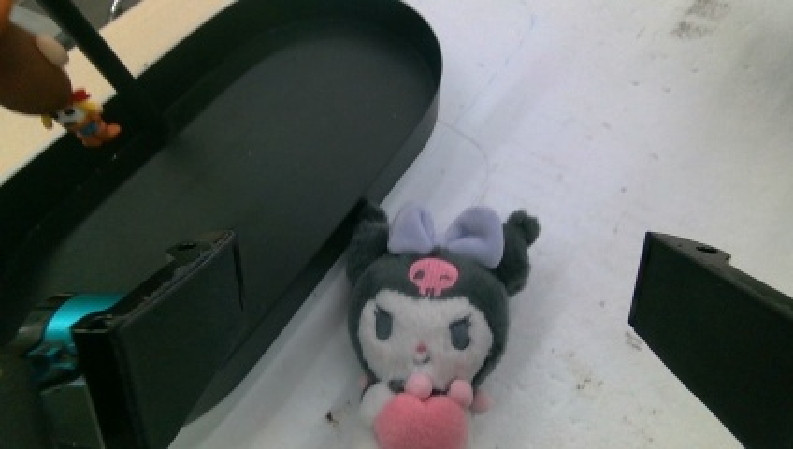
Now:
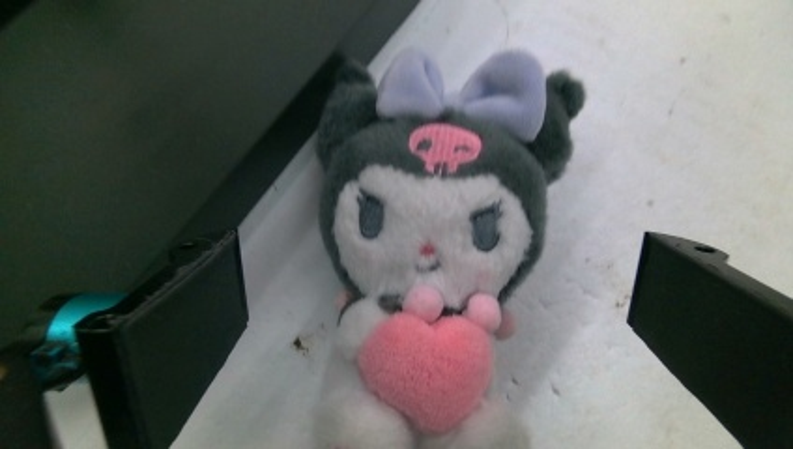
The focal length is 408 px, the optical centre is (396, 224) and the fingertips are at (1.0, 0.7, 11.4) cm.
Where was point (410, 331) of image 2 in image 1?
[409, 406]
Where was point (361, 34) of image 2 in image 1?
[379, 184]
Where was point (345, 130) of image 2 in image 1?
[366, 257]
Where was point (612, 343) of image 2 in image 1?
[575, 419]
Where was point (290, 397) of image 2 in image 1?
out of view
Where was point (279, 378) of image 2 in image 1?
[316, 445]
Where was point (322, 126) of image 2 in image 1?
[350, 253]
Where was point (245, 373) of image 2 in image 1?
[290, 440]
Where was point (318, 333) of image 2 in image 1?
[345, 409]
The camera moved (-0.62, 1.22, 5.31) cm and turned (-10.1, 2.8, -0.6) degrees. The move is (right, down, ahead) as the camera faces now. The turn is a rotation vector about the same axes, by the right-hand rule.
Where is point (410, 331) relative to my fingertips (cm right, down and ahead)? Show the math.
Same point in image 1: (409, 406)
Lens distortion: small
Without the rotation = (409, 406) rotated by (10.1, -2.8, 0.6) degrees = (387, 325)
Parallax in x = 387 − 410 = -23 px
Pixels from centre = 387 − 396 = -9 px
Depth = (focal length × move right − pixels from centre × move ahead) / parallax = (408 × (-0.62) − (-9) × 5.31) / (-23) = (-252.96 − (-47.79)) / (-23) = -205.17 / (-23) = 8.9 cm
Right of the camera = (x − centre x) × depth / focal length = (410 − 396) × 8.9 / 408 = 0.3 cm
Down from the camera = (y − centre y) × depth / focal length = (331 − 224) × 8.9 / 408 = 2.3 cm
Offset = (right, down, depth) − fingertips = (0.3, 2.3, 8.9) − (1.0, 0.7, 11.4) = (-0.7, 1.6, -2.5) cm
Between the fingers? maybe
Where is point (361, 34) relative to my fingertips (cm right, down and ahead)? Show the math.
Same point in image 1: (379, 184)
Lens distortion: small
Without the rotation = (379, 184) rotated by (10.1, -2.8, 0.6) degrees = (359, 109)
Parallax in y = 109 − 34 = 75 px
Pixels from centre = 109 − 224 = -115 px
Depth = (focal length × move down − pixels from centre × move ahead) / parallax = (408 × 1.22 − (-115) × 5.31) / 75 = (497.76 − (-610.65)) / 75 = 1108.41 / 75 = 14.8 cm
Right of the camera = (x − centre x) × depth / focal length = (361 − 396) × 14.8 / 408 = -1.3 cm
Down from the camera = (y − centre y) × depth / focal length = (34 − 224) × 14.8 / 408 = -6.9 cm
Offset = (right, down, depth) − fingertips = (-1.3, -6.9, 14.8) − (1.0, 0.7, 11.4) = (-2.3, -7.6, 3.4) cm
Between the fingers? no
